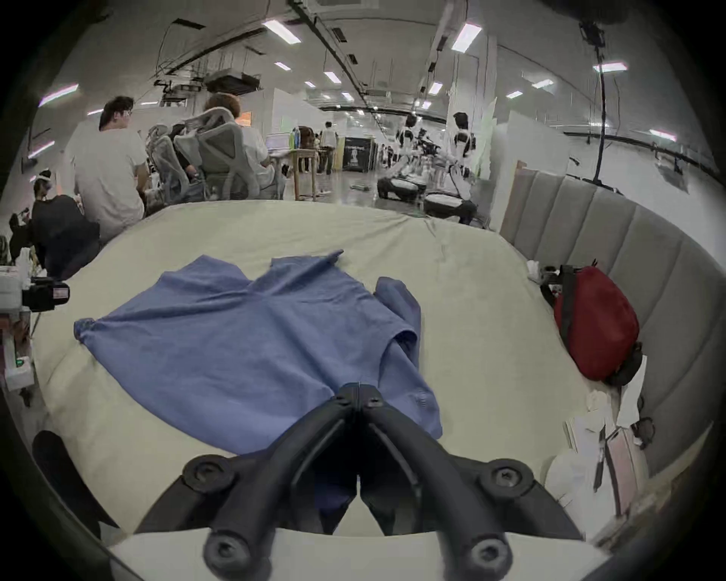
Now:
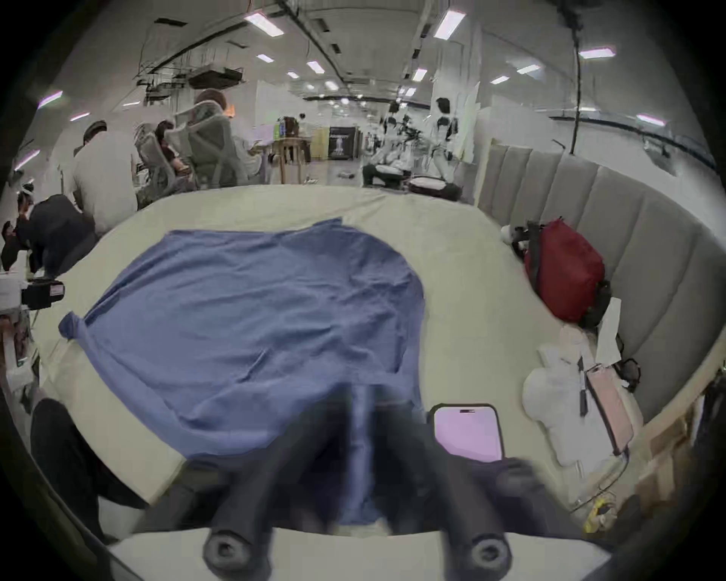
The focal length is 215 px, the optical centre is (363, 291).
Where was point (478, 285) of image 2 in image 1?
[510, 344]
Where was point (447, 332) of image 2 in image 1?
[477, 412]
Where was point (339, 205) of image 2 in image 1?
[356, 232]
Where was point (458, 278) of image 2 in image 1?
[489, 337]
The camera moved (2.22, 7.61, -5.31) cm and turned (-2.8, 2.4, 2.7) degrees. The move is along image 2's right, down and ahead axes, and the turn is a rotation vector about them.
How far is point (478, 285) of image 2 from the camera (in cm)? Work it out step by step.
In image 1: (510, 344)
Lens distortion: too large to triangulate
Depth by eye ≈ 37.8 cm
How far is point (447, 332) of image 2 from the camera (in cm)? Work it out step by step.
In image 1: (477, 412)
Lens distortion: too large to triangulate
Depth by eye ≈ 28.2 cm
